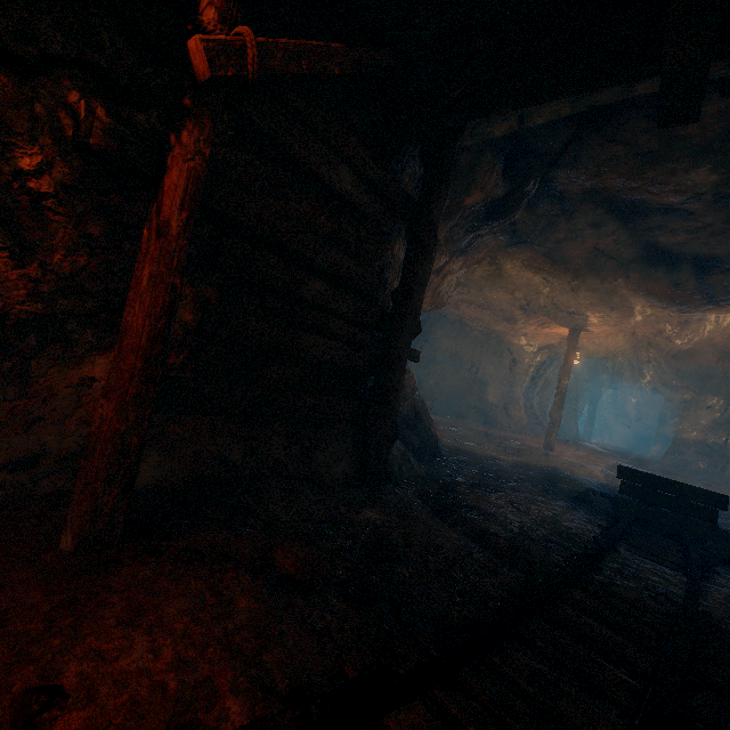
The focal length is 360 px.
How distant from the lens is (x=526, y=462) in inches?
360

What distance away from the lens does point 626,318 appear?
12062 millimetres

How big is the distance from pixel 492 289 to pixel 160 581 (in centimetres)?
1078

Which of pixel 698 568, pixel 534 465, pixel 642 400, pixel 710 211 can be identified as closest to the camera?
pixel 698 568

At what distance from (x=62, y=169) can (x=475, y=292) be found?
11287 millimetres

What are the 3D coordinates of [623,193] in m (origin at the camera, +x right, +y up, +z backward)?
(4.01, 2.66, -5.66)

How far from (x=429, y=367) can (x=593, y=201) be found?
1568cm

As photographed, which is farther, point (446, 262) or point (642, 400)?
point (642, 400)

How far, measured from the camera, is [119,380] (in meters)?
2.03

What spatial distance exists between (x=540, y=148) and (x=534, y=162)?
186 mm

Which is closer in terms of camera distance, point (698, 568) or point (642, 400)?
point (698, 568)

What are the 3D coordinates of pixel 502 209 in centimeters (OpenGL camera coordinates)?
(235, 266, -624)

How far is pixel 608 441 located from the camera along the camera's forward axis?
29125mm

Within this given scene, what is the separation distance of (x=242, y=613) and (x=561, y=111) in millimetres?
5198

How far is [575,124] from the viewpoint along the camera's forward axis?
4.71 meters

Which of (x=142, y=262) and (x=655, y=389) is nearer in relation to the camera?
(x=142, y=262)

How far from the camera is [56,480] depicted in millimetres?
2684

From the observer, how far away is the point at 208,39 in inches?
73.3

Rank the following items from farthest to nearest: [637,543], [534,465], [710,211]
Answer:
1. [534,465]
2. [710,211]
3. [637,543]

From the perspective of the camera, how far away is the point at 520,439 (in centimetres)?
1515

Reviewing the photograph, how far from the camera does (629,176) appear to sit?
5.16 m

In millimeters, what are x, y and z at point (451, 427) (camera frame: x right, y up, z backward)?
(3051, -2202, -12930)

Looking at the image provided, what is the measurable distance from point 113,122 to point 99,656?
242cm
